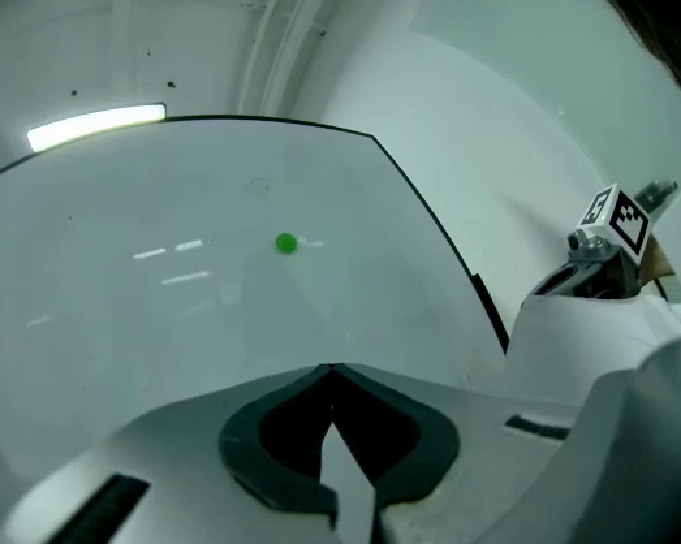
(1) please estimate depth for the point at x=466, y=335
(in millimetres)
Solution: 381 millimetres.
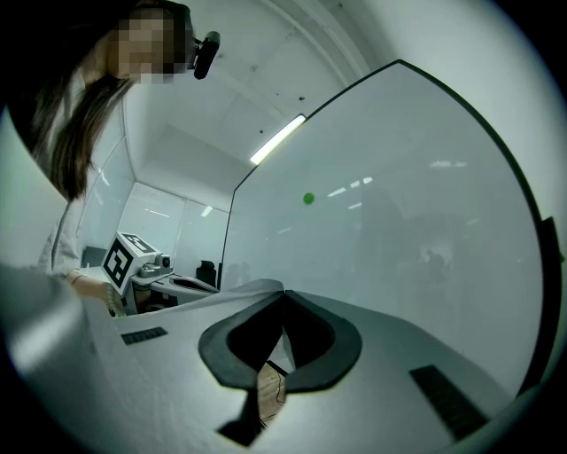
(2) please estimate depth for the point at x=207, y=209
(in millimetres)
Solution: 2615 millimetres.
